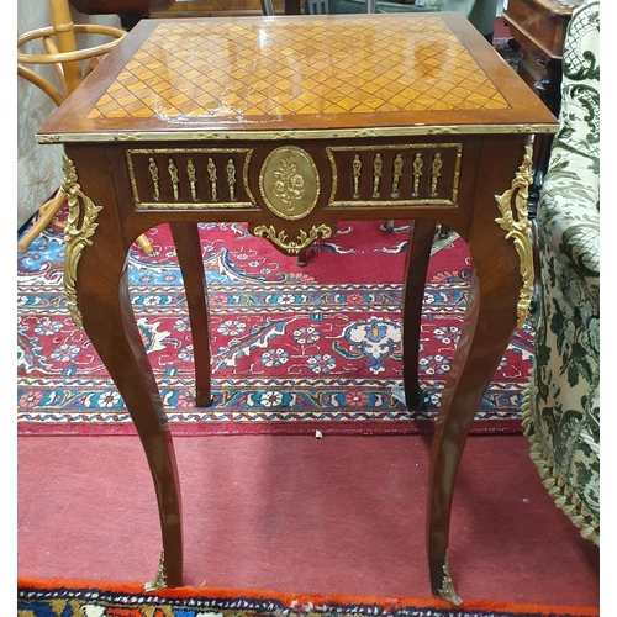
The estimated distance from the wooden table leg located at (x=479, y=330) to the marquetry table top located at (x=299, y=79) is 349 mm.
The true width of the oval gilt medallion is 63 mm.
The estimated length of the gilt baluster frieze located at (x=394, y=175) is 133 mm.
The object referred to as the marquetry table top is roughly 534 mm long.
